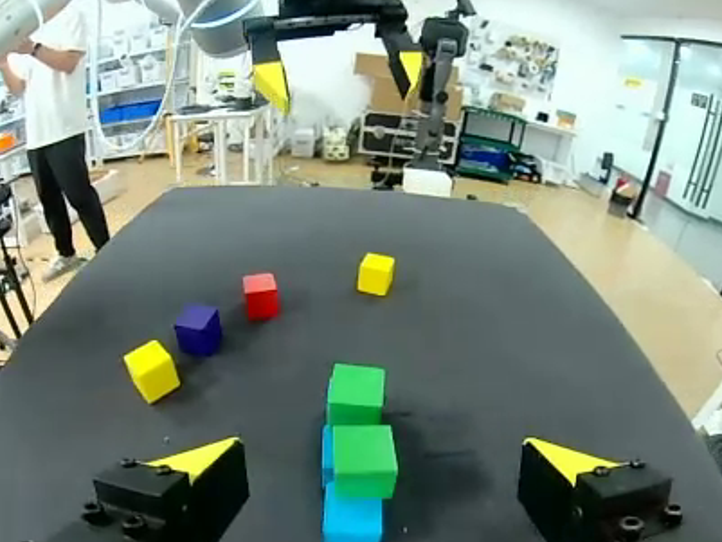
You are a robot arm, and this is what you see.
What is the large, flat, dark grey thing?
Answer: A tabletop
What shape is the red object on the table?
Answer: The red object is a cube.
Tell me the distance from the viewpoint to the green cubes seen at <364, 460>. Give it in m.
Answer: 0.16
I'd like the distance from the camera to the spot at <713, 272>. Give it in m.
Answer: 2.34
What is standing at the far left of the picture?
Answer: A person is standing there.
